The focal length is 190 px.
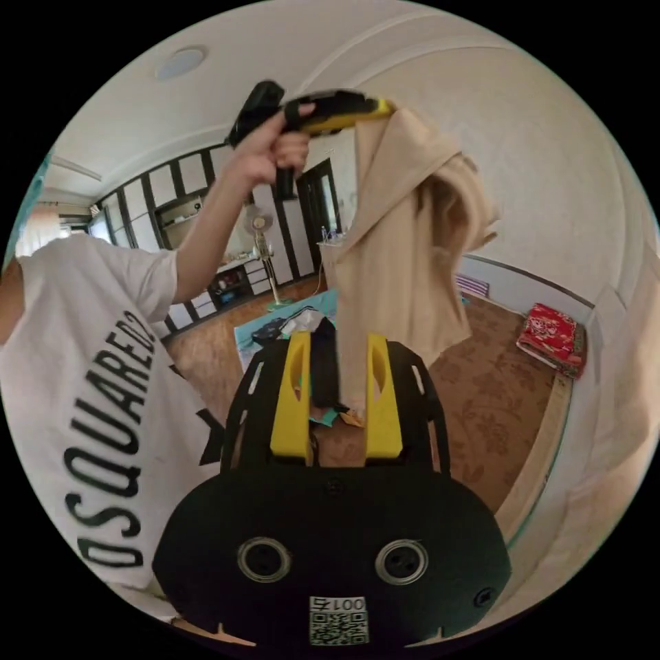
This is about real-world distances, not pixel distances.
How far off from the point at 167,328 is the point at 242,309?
1.81 metres

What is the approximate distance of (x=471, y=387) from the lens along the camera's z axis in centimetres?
97.3

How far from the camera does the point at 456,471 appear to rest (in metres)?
0.63

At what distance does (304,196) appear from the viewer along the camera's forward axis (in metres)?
3.61

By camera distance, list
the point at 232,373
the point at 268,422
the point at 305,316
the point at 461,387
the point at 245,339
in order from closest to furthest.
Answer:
1. the point at 268,422
2. the point at 461,387
3. the point at 305,316
4. the point at 245,339
5. the point at 232,373

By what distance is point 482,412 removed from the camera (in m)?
0.83

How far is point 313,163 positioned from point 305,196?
800 millimetres

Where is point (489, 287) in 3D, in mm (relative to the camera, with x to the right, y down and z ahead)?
(1629, -511, 1581)

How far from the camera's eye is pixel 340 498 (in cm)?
4.1

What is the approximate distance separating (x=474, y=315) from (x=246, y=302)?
4.17 m

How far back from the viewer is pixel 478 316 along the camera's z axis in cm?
145.4

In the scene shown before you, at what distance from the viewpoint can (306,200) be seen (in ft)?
12.06

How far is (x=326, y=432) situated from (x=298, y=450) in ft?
3.09

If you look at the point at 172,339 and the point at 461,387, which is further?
the point at 172,339

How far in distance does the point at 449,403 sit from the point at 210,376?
270.9 cm

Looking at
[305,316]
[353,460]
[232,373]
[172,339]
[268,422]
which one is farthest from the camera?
[172,339]

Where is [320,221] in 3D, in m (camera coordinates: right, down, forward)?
(-0.275, -2.496, 3.771)

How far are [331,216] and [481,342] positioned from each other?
347.0 cm

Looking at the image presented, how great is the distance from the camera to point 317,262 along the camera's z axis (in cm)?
449.9

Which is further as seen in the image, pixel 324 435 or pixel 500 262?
pixel 500 262

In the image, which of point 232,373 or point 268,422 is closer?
point 268,422

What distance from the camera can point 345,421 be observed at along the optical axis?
90.9cm

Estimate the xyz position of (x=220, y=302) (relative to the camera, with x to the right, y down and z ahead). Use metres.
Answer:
(-2.497, -0.741, 3.850)
